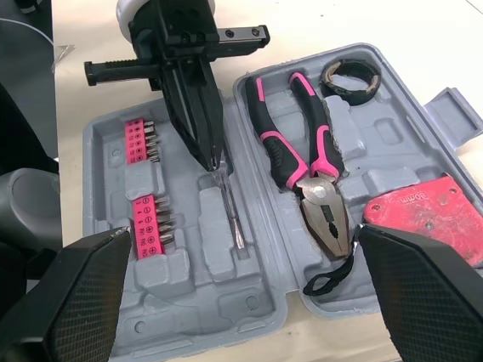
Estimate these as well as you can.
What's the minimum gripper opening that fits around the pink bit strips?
1.6 cm.
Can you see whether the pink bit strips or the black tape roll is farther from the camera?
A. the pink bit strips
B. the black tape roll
B
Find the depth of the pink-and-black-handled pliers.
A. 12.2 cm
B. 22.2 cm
B
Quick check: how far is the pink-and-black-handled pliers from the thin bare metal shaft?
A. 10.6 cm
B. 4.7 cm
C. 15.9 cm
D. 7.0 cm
B
